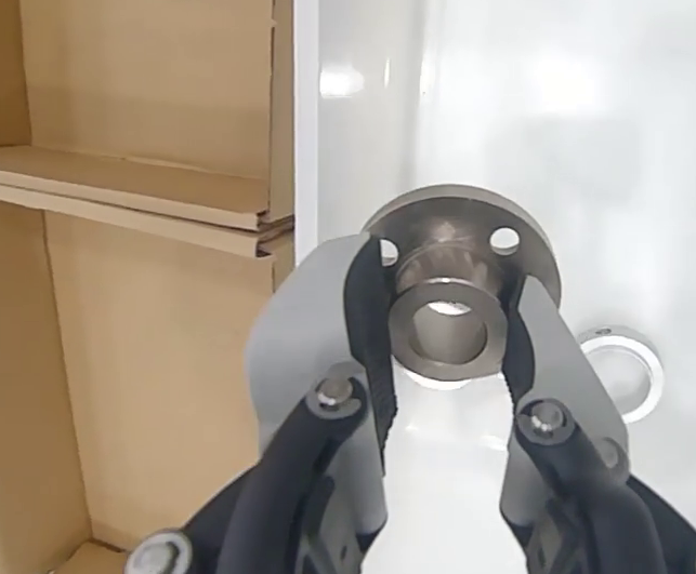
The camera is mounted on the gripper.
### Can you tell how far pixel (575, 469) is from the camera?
~0.075 m

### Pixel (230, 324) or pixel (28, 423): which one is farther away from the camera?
pixel (28, 423)

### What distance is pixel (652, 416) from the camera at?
~0.245 m

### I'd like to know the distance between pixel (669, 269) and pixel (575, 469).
~0.191 m

